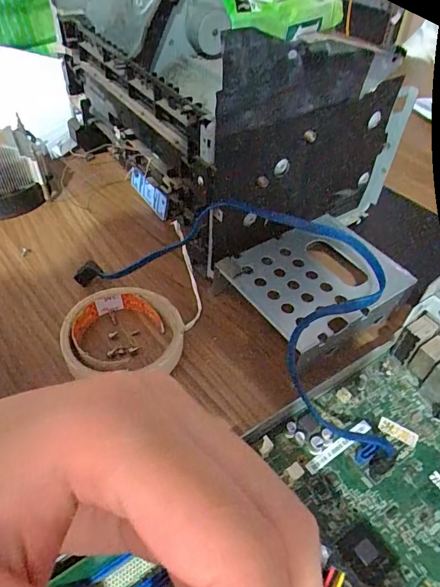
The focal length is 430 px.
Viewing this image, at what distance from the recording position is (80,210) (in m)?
0.449

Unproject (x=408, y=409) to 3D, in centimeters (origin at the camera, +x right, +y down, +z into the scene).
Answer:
(13.3, 8.1, 29.9)

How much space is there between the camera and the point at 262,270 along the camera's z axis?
343 mm

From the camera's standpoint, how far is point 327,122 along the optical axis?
13.21 inches

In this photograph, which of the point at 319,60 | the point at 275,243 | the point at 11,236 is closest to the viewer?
the point at 319,60

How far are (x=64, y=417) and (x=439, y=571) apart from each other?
24.7cm

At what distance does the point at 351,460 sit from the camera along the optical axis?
272mm

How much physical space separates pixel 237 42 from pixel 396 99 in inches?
7.33

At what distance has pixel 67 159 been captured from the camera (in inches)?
20.21

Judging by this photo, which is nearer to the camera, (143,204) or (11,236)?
(11,236)

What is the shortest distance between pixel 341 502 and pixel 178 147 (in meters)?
0.280

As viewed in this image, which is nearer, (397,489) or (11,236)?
(397,489)

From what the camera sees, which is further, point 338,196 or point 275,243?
point 338,196

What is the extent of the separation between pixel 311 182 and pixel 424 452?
0.739 feet

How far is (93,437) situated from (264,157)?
278mm

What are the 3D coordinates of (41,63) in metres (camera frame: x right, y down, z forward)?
(-0.269, -0.346, 0.642)

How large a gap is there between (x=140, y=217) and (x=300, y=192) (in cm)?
17.0

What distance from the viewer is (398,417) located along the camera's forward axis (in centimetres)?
29.5

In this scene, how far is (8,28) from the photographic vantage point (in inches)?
23.49

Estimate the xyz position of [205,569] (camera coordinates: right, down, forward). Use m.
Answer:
(-0.002, 0.047, 0.073)

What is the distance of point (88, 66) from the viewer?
428 mm

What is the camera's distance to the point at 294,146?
0.333 m

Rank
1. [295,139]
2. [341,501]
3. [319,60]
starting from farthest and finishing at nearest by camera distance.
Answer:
1. [295,139]
2. [319,60]
3. [341,501]
